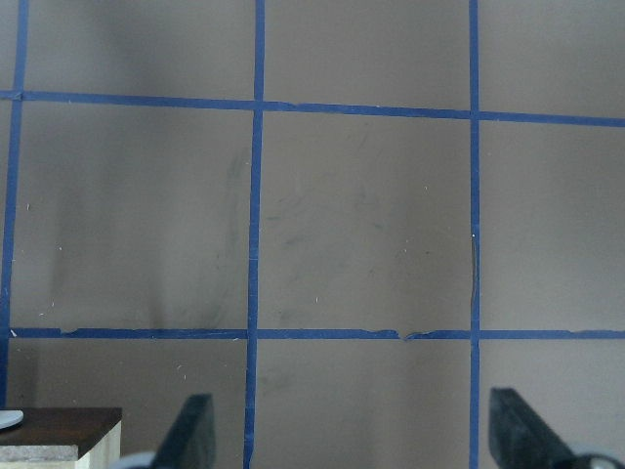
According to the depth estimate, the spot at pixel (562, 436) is 49.1 cm from the camera.
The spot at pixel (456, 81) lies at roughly 49.4 cm from the camera.
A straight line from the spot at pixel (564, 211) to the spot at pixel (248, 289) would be 35.6 cm long.
